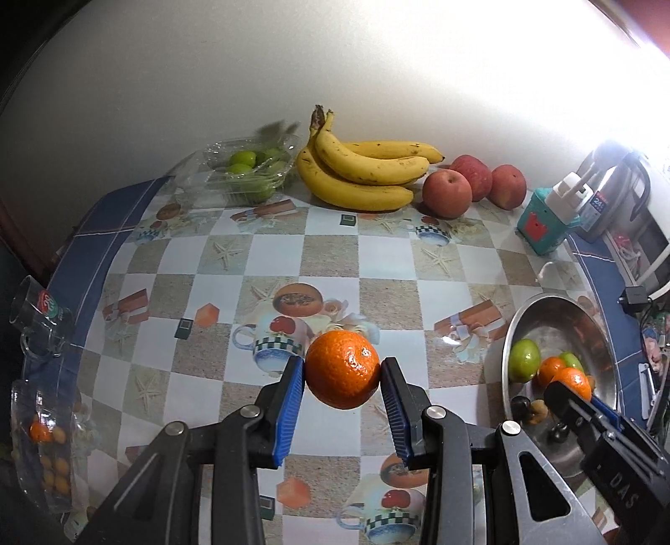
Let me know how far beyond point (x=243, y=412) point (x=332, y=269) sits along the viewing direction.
Just about 21.5 centimetres.
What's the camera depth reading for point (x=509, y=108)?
29.1 centimetres, roughly.
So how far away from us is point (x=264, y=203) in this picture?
Roughly 35.2 centimetres from the viewpoint.
